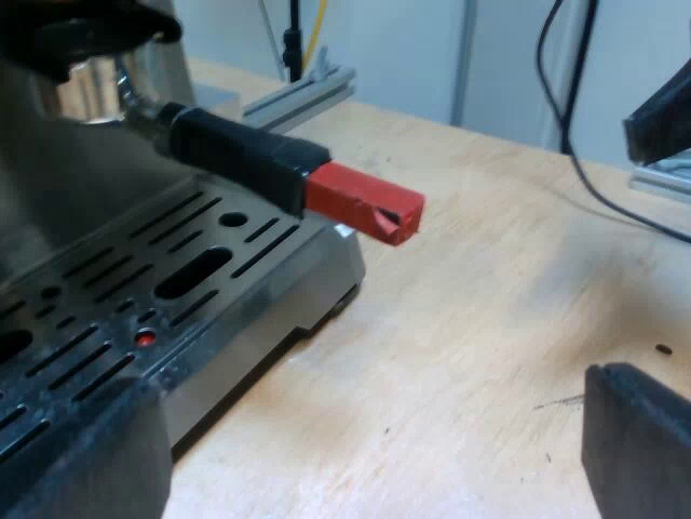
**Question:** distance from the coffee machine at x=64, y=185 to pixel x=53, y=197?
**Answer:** Roughly 0.4 in

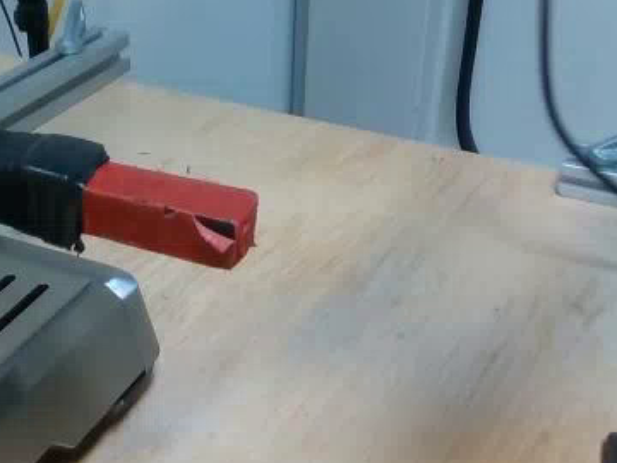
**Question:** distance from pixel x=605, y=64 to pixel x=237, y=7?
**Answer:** Roughly 17.6 in

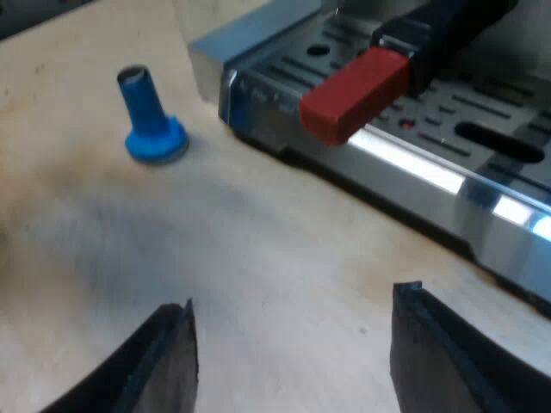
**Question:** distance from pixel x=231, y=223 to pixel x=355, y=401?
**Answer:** Roughly 6.1 in

